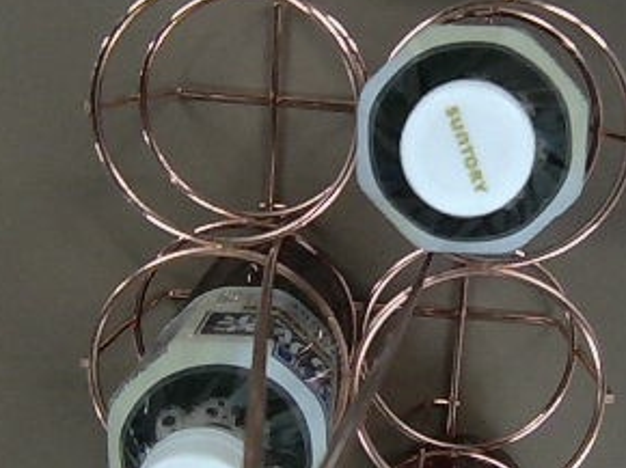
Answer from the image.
Operator: How wide do my fingers need to spread to hold the bottle located at x=473, y=119?
Robot: 6.6 cm
